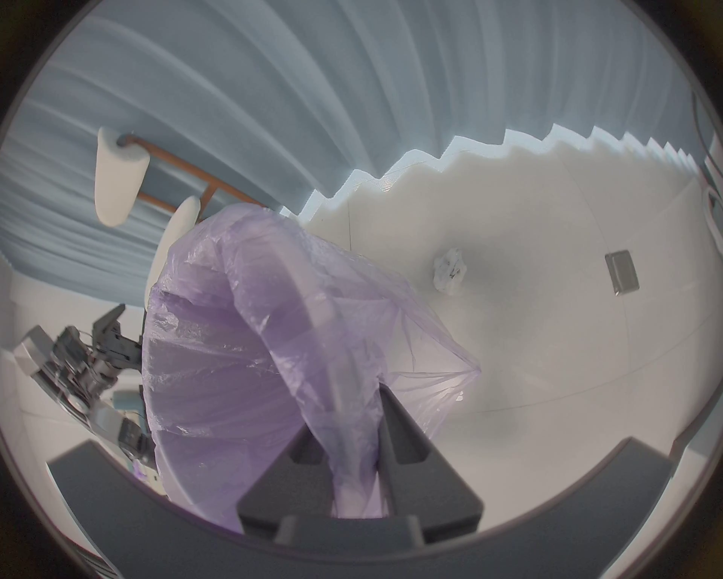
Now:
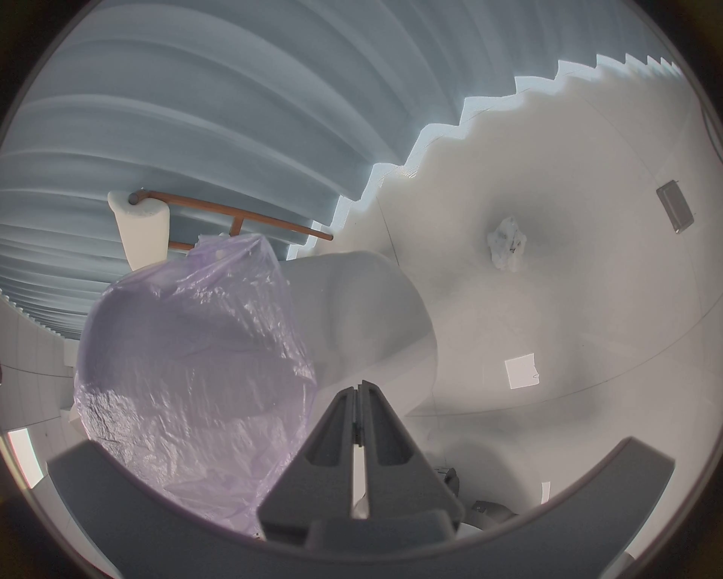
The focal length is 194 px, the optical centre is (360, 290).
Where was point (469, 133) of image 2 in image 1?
[447, 168]
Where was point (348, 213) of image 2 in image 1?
[318, 208]
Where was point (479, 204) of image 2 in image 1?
[435, 231]
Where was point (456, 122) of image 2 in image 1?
[439, 155]
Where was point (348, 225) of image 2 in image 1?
[315, 220]
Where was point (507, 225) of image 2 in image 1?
[452, 254]
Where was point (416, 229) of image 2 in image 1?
[375, 239]
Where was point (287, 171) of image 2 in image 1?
[272, 153]
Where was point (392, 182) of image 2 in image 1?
[365, 191]
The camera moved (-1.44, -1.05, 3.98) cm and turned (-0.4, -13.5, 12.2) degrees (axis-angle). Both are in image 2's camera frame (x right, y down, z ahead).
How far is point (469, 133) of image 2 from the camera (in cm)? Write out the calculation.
Match in image 1: (447, 168)
Lens distortion: too large to triangulate
Depth by eye ≈ 45.6 cm
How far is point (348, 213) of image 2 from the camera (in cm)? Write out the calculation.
Match in image 1: (318, 208)
Lens distortion: small
Without the rotation = (318, 208) rotated by (0.4, 13.5, -12.2) degrees = (348, 215)
Parallax in y = 215 - 213 = 2 px, too small to triangulate
Depth by eye ≈ 77.7 cm
